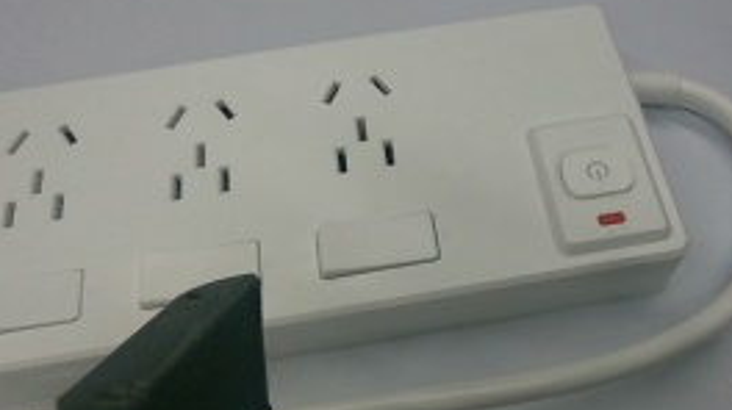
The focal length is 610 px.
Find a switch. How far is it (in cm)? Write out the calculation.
Position in the image: (372, 245)
Edges: (319, 252), (434, 233)
Apparent span = √((434 - 319)² + (252 - 233)²) = 117 px
Actual span ≈ 2.9 cm
Distance from the camera = focal length · actual span / apparent span = 610 · 2.9 / 117 = 15.1 cm
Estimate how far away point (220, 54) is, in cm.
21.0
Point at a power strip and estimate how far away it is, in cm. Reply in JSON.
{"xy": [414, 170], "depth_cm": 15.9}
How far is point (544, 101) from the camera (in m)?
0.167
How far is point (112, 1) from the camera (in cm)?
22.2
